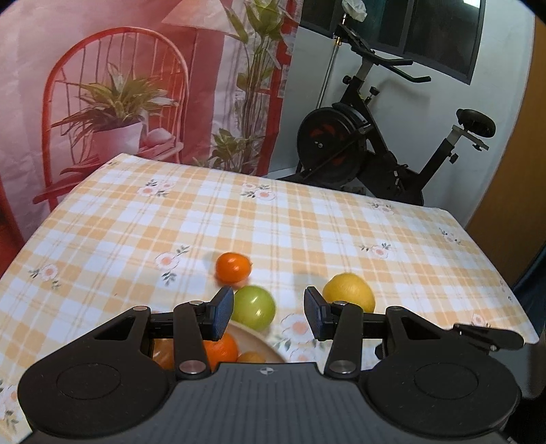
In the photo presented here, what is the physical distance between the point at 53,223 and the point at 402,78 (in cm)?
165.2

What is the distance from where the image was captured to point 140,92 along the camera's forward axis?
495mm

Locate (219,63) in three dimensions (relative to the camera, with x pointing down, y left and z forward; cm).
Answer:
(-50.2, 14.2, 63.2)

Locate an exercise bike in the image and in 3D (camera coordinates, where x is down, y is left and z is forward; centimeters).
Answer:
(375, 143), at (-45.0, -55.9, 117.5)

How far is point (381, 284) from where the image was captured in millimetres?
328

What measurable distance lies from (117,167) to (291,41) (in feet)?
2.69

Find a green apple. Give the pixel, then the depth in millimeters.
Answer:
(254, 307), 227 millimeters

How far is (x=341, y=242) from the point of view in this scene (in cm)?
39.0

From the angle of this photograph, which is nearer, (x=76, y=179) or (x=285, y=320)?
(x=285, y=320)

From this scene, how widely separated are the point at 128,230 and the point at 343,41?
172.3cm

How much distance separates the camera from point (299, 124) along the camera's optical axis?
5.090 feet

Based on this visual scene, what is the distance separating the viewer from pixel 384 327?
0.09 meters

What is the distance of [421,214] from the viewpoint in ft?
1.76

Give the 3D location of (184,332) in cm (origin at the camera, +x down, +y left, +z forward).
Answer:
(3.3, 2.7, 7.7)

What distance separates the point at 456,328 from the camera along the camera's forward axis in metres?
0.19

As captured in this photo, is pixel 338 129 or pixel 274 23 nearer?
pixel 274 23

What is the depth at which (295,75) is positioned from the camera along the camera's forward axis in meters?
1.33

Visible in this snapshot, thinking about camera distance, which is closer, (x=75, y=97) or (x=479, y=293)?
(x=479, y=293)

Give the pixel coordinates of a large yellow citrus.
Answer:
(348,295)

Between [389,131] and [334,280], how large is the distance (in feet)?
4.62
